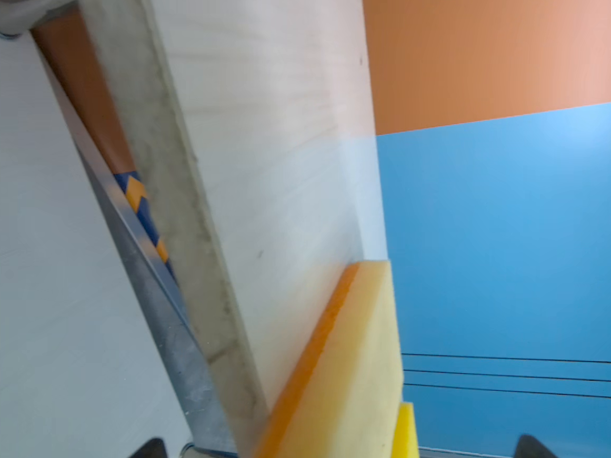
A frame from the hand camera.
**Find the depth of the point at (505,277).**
15.6in

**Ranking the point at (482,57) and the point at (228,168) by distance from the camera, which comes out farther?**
the point at (482,57)

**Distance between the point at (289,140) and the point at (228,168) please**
1.4in

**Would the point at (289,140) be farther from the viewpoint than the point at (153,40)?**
yes

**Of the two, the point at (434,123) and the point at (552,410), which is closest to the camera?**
the point at (434,123)

